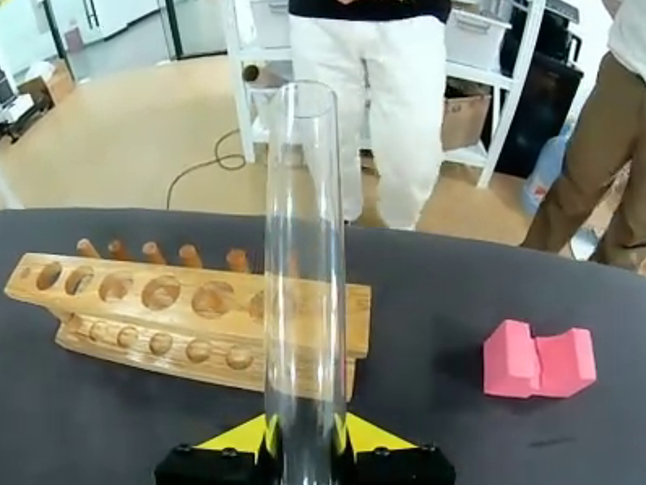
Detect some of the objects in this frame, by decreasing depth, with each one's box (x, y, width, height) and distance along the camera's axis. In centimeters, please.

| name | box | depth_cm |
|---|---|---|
| cardboard box | [441, 81, 51, 70] | 120.6 |
| white plastic bin | [446, 10, 64, 61] | 90.7 |
| pink block | [534, 328, 63, 69] | 19.1 |
| pink block | [484, 320, 56, 79] | 18.9 |
| wooden test tube rack | [5, 253, 367, 143] | 15.2 |

